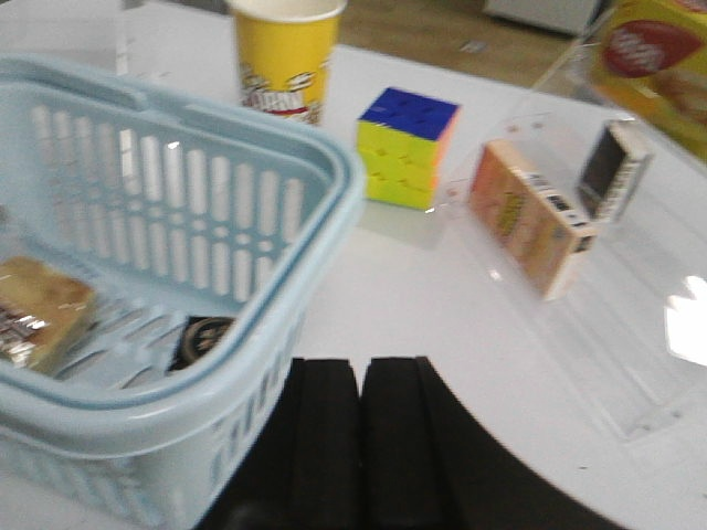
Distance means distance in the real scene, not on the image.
The direct distance between the point at 417,223 and the point at 444,261 works out to 62 millimeters.
The distance from the camera to the point at 200,230 comes out to 419 millimeters.
Along the camera's viewing axis, the point at 465,322 is 491 millimeters out.
Relative to the camera, the point at 49,157 sits at a depth of 430 millimeters.
Straight-line distance, the point at 200,230 to the point at 49,157: 134 millimeters.
The point at 652,389 lies at a distance from the point at 17,412 of about 455 millimeters.
Ranking the point at 17,412 and the point at 417,223 by depth, the farther comes out as the point at 417,223.
